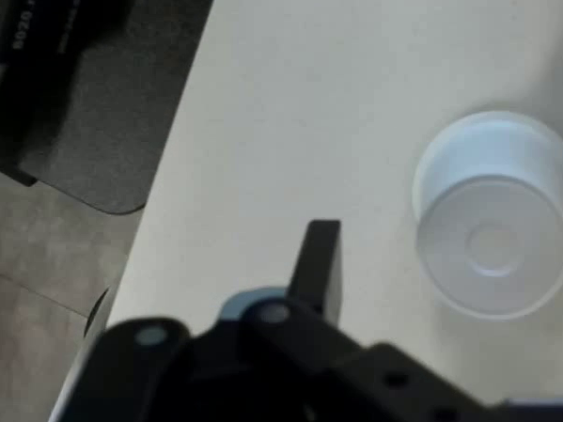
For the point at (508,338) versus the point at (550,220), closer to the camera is the point at (550,220).
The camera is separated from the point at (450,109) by 19.7 centimetres.
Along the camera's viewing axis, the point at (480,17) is 18.8 centimetres out.
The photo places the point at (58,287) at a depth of 140.1 centimetres.
